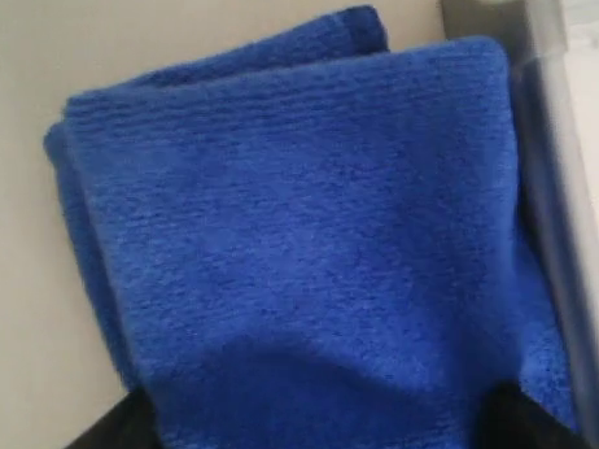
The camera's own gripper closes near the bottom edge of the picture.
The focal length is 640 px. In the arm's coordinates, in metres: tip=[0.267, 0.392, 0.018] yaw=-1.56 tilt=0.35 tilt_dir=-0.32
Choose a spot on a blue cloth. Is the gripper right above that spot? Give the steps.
Blue cloth: pixel (311, 274)
Going straight down, the gripper lands at: (337, 431)
Gap right in the picture ~ -0.007 m
Gap up in the picture ~ 0.030 m
Picture right, in the arm's axes = (cos(yaw), sin(yaw)) = (cos(-1.56), sin(-1.56)) = (0.011, -1.000)
Picture up, in the arm's axes = (-sin(yaw), cos(yaw)) = (1.000, 0.011)
Move = gap right * picture right + gap up * picture up = -0.007 * (0.011, -1.000) + 0.030 * (1.000, 0.011) = (0.030, 0.007) m
Goal = tip + move = (0.267, 0.392) + (0.030, 0.007) = (0.297, 0.399) m
Distance to move = sqrt(0.030**2 + 0.007**2) = 0.031 m
Lined up (within 0.02 m)? 0.031 >= 0.02, so no
